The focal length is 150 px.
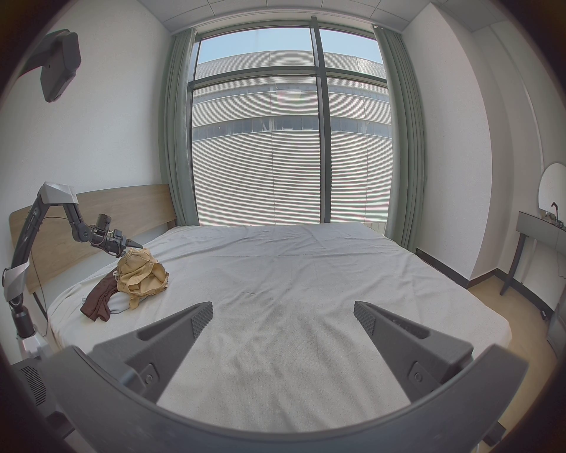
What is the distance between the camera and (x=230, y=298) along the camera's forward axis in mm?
506

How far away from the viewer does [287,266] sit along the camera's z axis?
720mm

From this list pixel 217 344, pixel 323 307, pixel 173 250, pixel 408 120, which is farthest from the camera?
pixel 408 120

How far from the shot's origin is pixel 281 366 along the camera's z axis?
0.896 ft

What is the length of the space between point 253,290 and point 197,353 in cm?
29.6

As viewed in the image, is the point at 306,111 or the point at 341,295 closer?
the point at 341,295

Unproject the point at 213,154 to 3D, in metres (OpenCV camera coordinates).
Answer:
(-0.735, -0.774, 1.463)

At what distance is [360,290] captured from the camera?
1.643ft

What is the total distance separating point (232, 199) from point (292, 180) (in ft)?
2.18

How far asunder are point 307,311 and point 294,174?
52.94 inches

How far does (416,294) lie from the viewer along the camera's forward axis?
417 millimetres

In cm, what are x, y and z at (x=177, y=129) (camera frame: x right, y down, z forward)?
(-105.7, -97.4, 118.6)

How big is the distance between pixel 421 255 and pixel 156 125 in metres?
3.19

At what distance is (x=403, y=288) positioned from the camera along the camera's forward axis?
18.48 inches

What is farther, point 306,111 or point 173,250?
point 306,111

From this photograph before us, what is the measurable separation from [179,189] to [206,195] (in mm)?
288

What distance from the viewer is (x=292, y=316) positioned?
421 millimetres

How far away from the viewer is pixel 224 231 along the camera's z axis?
1288 millimetres

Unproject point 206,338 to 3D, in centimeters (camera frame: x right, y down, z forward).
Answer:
(-21.3, 31.0, 34.0)

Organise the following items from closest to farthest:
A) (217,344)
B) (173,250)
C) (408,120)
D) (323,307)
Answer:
(217,344)
(323,307)
(173,250)
(408,120)

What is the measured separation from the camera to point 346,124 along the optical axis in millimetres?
1287

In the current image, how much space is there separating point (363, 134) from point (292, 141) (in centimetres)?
73.7

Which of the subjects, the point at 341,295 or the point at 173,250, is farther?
the point at 173,250
